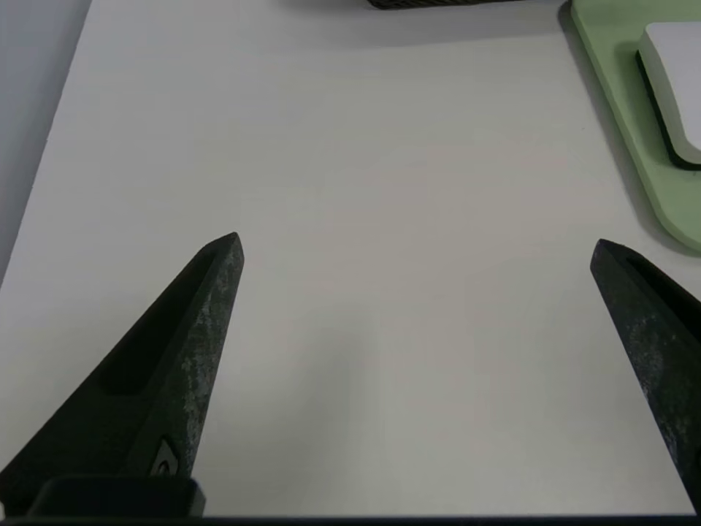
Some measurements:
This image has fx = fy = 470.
Point column 166, row 216 is at a depth of 0.32 m.
From where the picture was taken, point column 645, row 193 is about 0.30 m away.
Seen from the camera, point column 68, row 466 lies at a depth of 0.06 m.
Between point column 232, row 334 and point column 502, row 42, the object deeper in the scene is point column 502, row 42.
Seen from the camera, point column 506, row 109 lies further off than point column 557, row 295 by about 0.07 m.
The 3D distance between point column 557, row 295 and point column 645, row 193 comes to 0.10 m.
